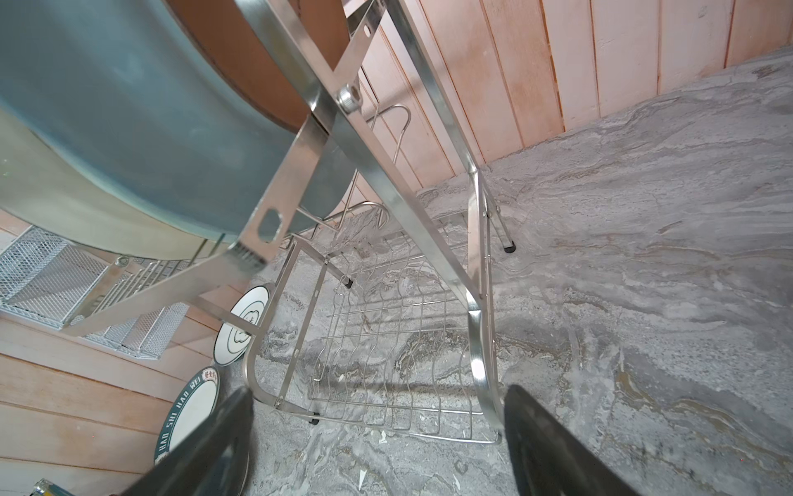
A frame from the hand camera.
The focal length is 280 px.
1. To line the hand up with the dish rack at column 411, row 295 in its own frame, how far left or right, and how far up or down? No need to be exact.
The alignment correction needed for the dish rack at column 411, row 295 in the tool frame is 6 cm to the right and 19 cm down.
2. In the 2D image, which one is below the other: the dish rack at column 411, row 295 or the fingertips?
The fingertips appear below the dish rack at column 411, row 295 in the 2D image.
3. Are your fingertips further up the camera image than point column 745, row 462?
Yes.
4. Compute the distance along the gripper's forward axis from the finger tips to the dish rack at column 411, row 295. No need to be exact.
Around 31 cm to go.
